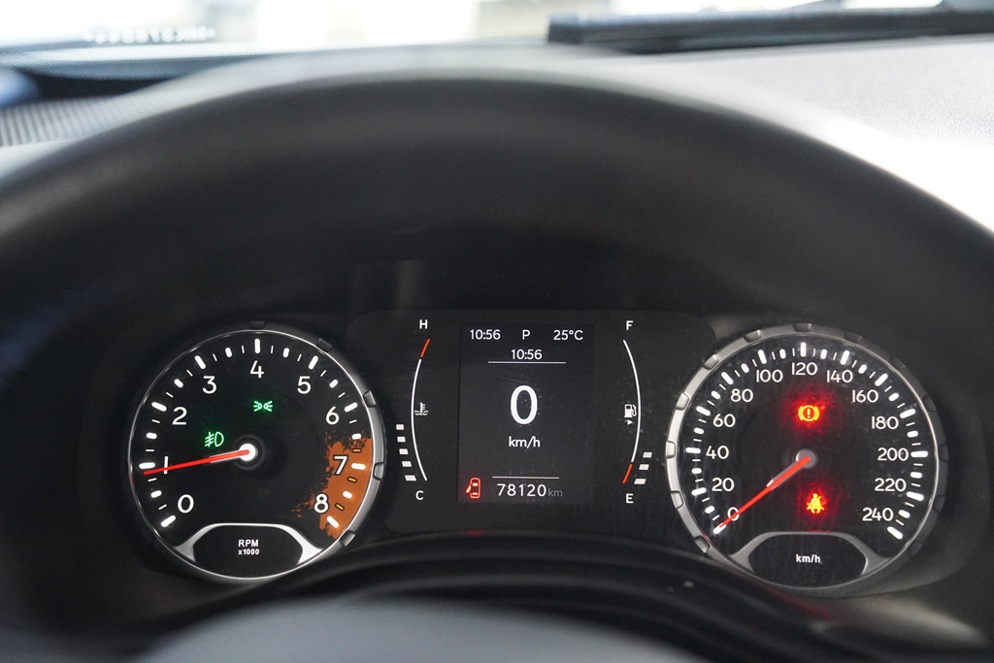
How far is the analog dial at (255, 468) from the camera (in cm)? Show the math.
Edges: (255, 322), (255, 581)
True span ≈ 10.4 cm
Span in the image = 581 − 322 = 259 px
Focal length ≈ 1520 px
Depth = focal length × true span / span in the image = 1520 × 10.4 / 259 = 61.0 cm
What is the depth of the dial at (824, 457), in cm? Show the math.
Edges: (665, 457), (947, 457)
True span ≈ 11.0 cm
Span in the image = 947 − 665 = 282 px
Depth = focal length × true span / span in the image = 1520 × 11.0 / 282 = 59.3 cm
